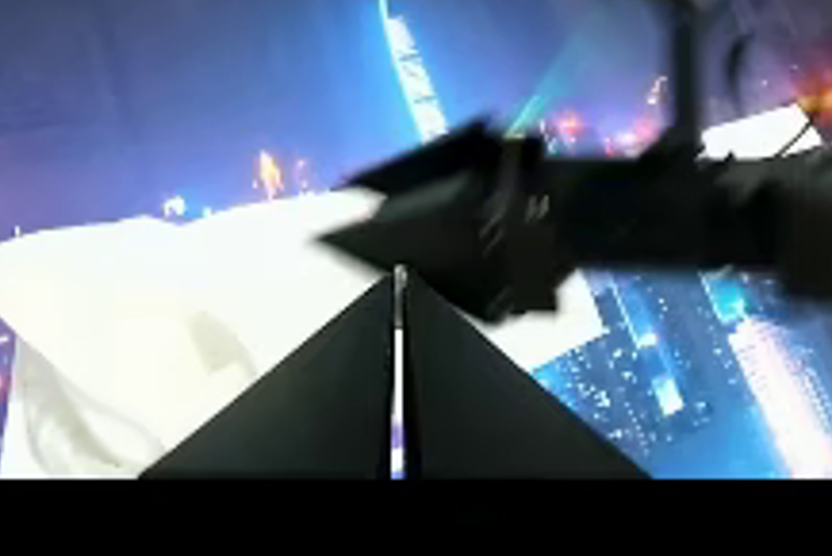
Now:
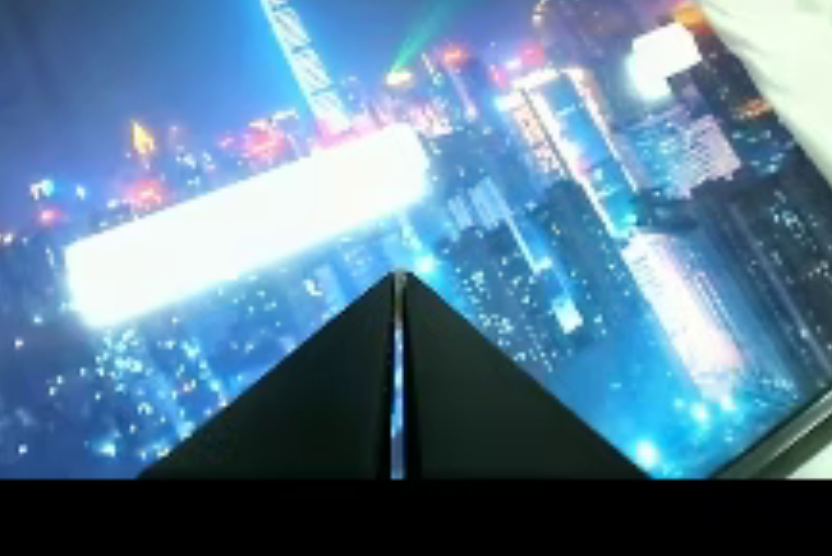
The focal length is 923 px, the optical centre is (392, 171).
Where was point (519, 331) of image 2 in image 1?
[618, 407]
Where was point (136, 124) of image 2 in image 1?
[263, 156]
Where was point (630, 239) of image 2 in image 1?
[739, 325]
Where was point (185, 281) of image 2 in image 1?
[291, 315]
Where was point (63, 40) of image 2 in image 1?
[197, 67]
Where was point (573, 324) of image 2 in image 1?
[673, 406]
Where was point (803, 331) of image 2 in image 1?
out of view
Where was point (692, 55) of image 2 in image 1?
[809, 147]
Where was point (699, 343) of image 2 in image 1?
[803, 443]
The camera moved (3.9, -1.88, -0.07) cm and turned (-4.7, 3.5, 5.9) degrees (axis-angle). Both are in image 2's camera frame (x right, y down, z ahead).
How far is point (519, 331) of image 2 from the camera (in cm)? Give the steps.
Same point in image 1: (618, 407)
Lens distortion: small
Corrected for the turn = (618, 407) rotated by (4.7, -3.5, -5.9) degrees = (574, 305)
Disparity in x = 574 - 519 = 55 px
Pixels from centre = 574 - 392 = 182 px
Depth = (focal length × move right - pixels from centre × move ahead) / disparity = (923 × 3.9 - 182 × (-0.07)) / 55 = (3599.7 - (-12.74)) / 55 = 3612.44 / 55 = 65.7 cm
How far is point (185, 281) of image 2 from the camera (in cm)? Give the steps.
Same point in image 1: (291, 315)
Lens distortion: small
Corrected for the turn = (291, 315) rotated by (4.7, -3.5, -5.9) degrees = (246, 252)
Disparity in x = 246 - 185 = 61 px
Pixels from centre = 246 - 392 = -146 px
Depth = (focal length × move right - pixels from centre × move ahead) / disparity = (923 × 3.9 - (-146) × (-0.07)) / 61 = (3599.7 - 10.22) / 61 = 3589.48 / 61 = 58.8 cm
